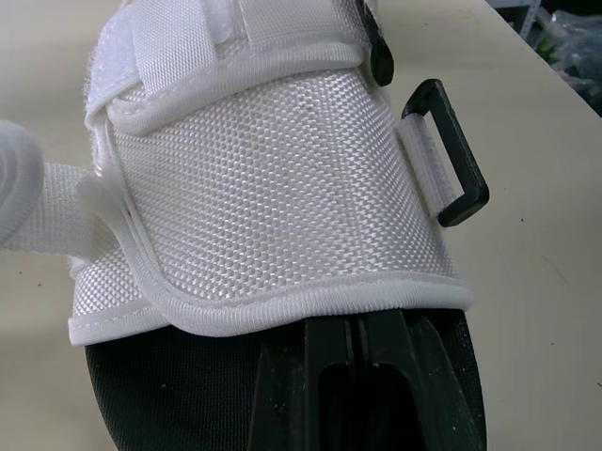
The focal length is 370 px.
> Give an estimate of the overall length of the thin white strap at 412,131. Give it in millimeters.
27 millimeters
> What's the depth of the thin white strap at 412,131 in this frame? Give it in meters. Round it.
0.10 meters
